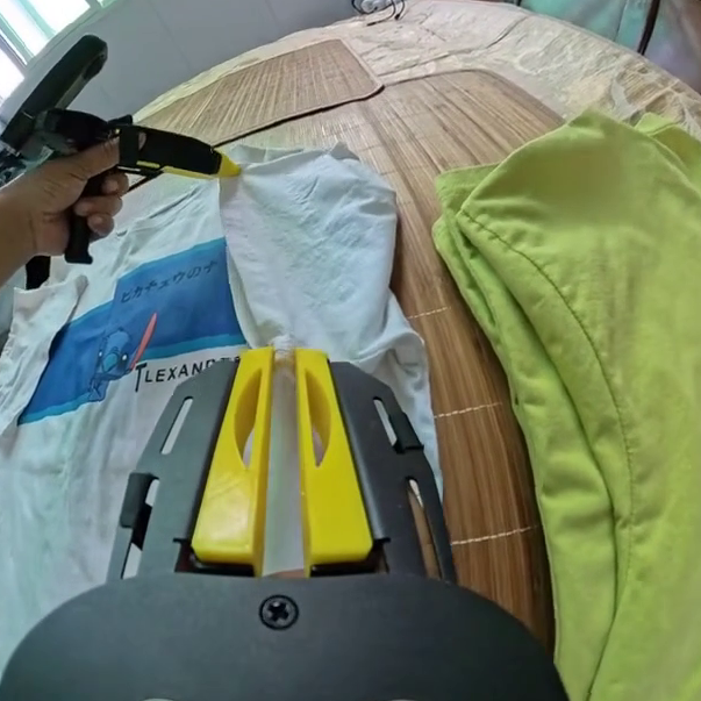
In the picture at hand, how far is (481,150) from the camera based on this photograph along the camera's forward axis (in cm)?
30.8

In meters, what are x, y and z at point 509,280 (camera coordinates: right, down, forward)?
(0.090, -0.039, 0.172)

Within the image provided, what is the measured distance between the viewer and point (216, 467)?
0.070 m

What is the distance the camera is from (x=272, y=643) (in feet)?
0.121

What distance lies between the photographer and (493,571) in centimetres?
14.0

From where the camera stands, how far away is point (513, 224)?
18.8 centimetres

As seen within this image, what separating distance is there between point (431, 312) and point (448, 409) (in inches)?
2.77

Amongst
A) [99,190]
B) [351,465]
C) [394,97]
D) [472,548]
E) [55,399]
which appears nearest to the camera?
[351,465]

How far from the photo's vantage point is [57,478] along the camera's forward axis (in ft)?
0.681

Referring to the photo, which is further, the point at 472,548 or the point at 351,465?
the point at 472,548

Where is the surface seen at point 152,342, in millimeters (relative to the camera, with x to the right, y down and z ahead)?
(-181, -9, 260)

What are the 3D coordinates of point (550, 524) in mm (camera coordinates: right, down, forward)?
(95, 76, 123)

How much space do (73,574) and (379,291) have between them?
0.331m

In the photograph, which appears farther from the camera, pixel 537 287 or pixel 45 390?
pixel 45 390

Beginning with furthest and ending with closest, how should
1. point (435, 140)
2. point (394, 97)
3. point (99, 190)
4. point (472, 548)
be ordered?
point (394, 97) → point (435, 140) → point (99, 190) → point (472, 548)

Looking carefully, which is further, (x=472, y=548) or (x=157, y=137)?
(x=157, y=137)

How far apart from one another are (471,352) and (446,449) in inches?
2.50

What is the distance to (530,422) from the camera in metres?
0.148

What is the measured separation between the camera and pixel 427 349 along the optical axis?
0.695ft

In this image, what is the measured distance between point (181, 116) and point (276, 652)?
1021 mm

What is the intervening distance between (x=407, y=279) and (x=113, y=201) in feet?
0.764

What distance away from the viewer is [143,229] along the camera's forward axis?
0.356 m
